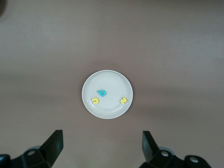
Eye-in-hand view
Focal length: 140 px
Question: How far in front of the tool tip does the beige plate at <109, 110> sit along the approach axis, ignoring sideways offset?
[a] 11.3 centimeters
[b] 21.1 centimeters
[c] 39.2 centimeters
Answer: c

